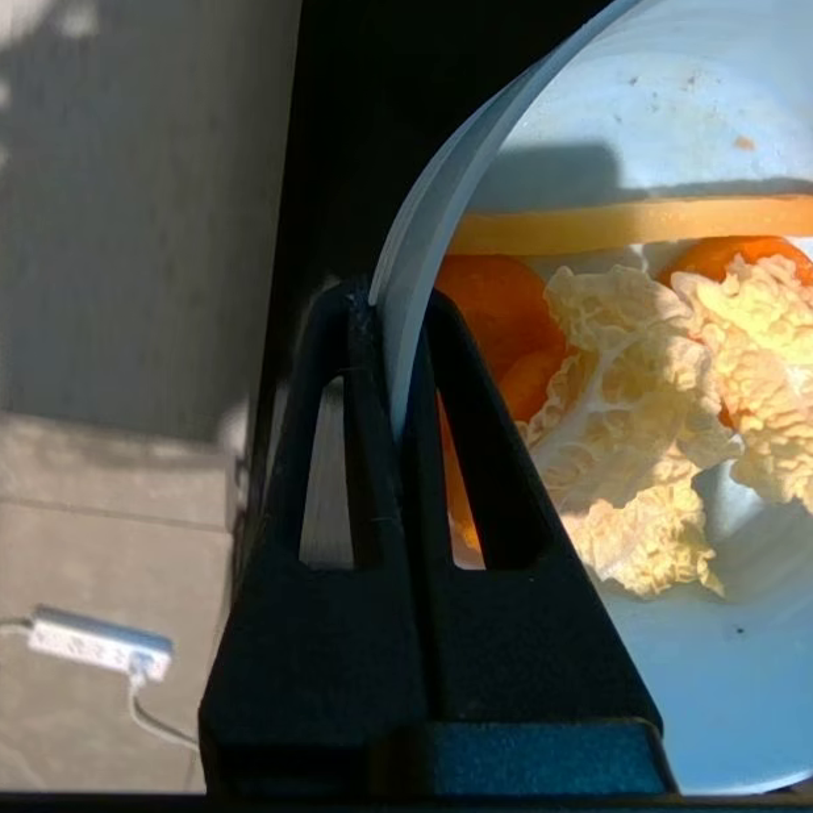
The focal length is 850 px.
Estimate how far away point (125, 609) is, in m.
1.283
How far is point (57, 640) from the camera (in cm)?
127.5
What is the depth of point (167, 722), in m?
1.373
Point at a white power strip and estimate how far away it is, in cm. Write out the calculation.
Location: (71, 637)
Edges: (32, 626), (169, 661)
Size in the image = √((169 - 32)² + (661 - 626)²) = 141 px
Physical size ≈ 21.2 cm
Distance = focal length · physical size / size in the image = 850 · 21.2 / 141 = 127.8 cm
